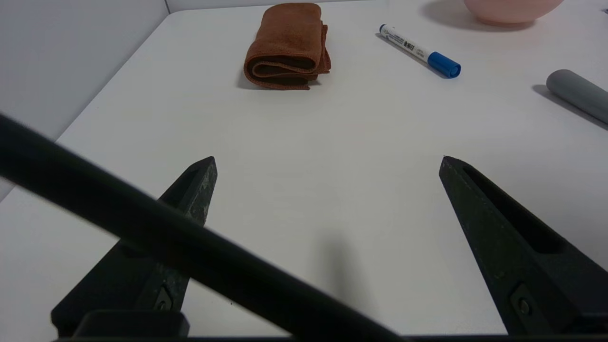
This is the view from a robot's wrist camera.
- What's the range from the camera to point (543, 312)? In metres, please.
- It's roughly 0.070 m from the lens.
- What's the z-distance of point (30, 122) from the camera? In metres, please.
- It's 0.287 m away.
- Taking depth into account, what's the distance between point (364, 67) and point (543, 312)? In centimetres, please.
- Just about 33.9 cm.
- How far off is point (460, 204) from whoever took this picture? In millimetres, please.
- It's roughly 107 mm from the lens.
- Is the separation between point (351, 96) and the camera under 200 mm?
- No.
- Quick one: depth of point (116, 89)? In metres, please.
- 0.366 m.
